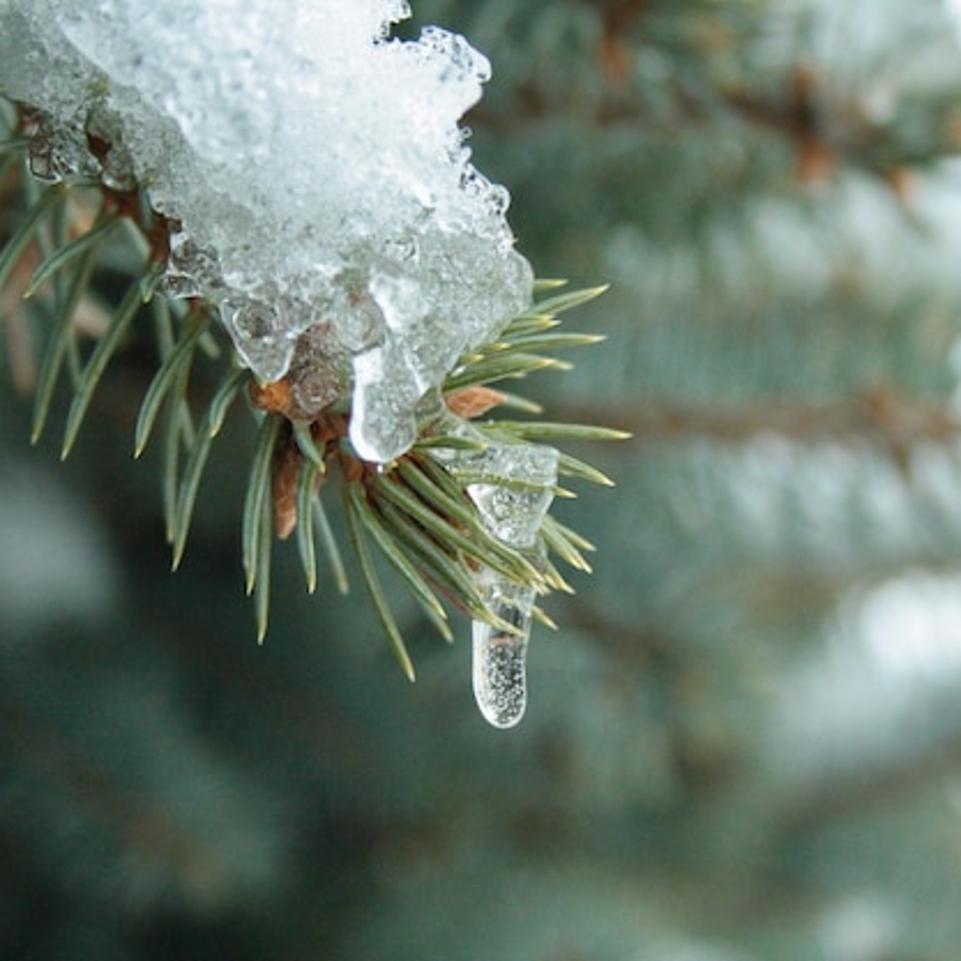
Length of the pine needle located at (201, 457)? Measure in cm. 2.0 cm
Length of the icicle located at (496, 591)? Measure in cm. 2.8 cm
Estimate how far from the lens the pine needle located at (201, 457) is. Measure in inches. 7.5 in
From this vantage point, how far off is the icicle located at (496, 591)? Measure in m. 0.205 m
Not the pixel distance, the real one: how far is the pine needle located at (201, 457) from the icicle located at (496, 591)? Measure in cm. 3.4 cm
